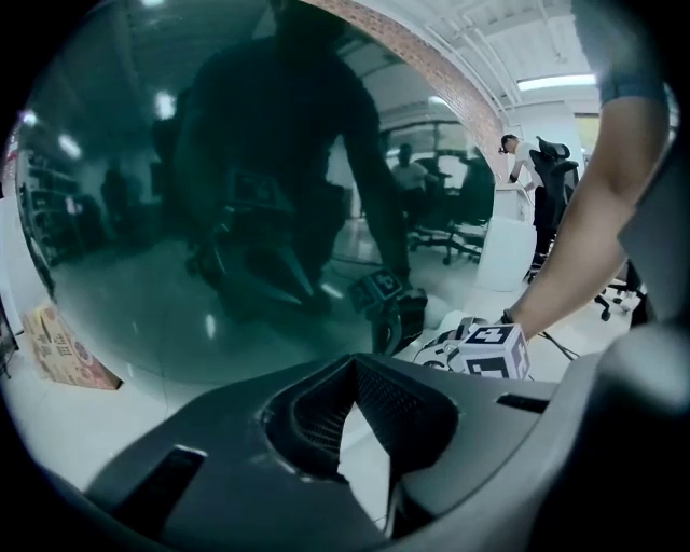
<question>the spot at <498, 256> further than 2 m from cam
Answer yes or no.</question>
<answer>no</answer>
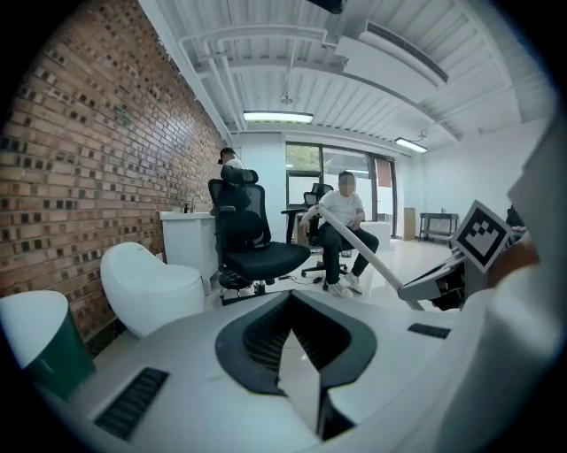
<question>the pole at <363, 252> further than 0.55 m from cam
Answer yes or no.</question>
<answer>no</answer>
